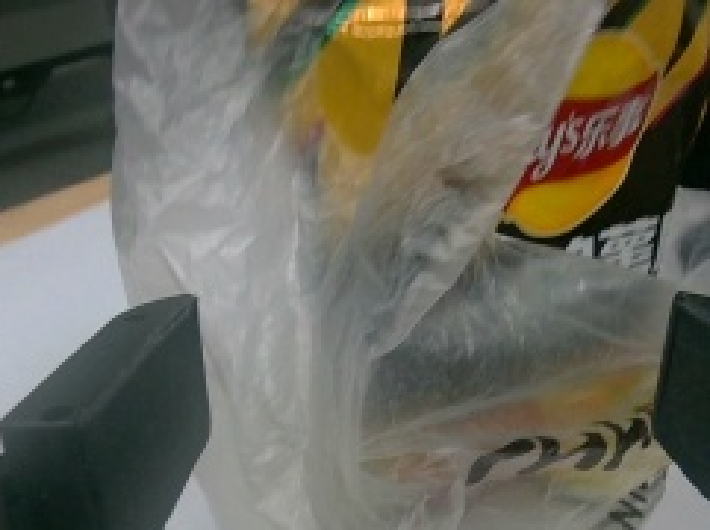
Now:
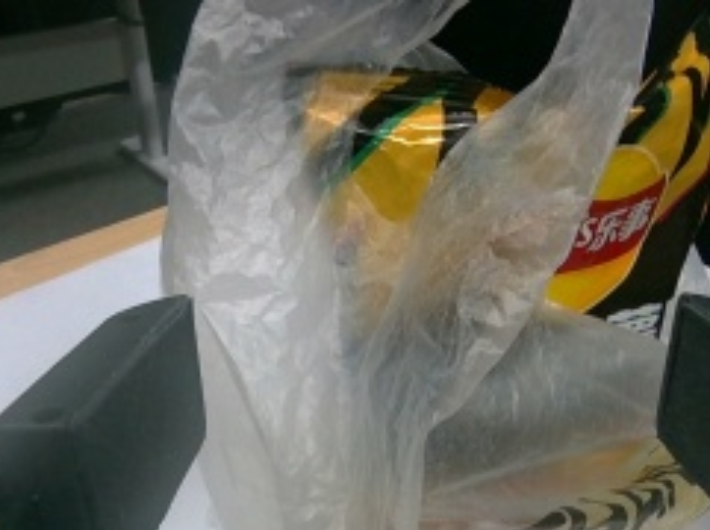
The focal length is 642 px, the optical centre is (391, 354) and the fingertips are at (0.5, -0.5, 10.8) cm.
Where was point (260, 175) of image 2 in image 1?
[217, 95]
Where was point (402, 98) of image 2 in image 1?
out of view
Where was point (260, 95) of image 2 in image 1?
[215, 5]
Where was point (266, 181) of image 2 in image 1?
[224, 102]
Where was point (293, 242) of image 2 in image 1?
[252, 172]
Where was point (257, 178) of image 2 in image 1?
[214, 98]
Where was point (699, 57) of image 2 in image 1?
out of view
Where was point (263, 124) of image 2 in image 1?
[219, 37]
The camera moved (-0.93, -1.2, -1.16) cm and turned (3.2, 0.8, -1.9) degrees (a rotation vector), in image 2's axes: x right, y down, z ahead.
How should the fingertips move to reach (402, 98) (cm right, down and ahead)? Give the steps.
Match in image 1: out of view, so can't triangulate
Estimated depth ≈ 15.0 cm
Right of the camera = (x − centre x) × depth ÷ focal length = (402 − 391) × 15.0 ÷ 642 = 0.3 cm
Down from the camera = (y − centre y) × depth ÷ focal length = (98 − 354) × 15.0 ÷ 642 = -6.0 cm
From the fingertips = (right, down, depth) − fingertips = (0.3, -6.0, 15.0) − (0.5, -0.5, 10.8) = (-0.2, -5.5, 4.2) cm
Between the fingers? no
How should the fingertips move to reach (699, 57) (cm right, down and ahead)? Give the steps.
Match in image 1: out of view, so can't triangulate
Estimated depth ≈ 18.4 cm
Right of the camera = (x − centre x) × depth ÷ focal length = (699 − 391) × 18.4 ÷ 642 = 8.8 cm
Down from the camera = (y − centre y) × depth ÷ focal length = (57 − 354) × 18.4 ÷ 642 = -8.5 cm
From the fingertips = (right, down, depth) − fingertips = (8.8, -8.5, 18.4) − (0.5, -0.5, 10.8) = (8.3, -8.0, 7.6) cm
Between the fingers? no
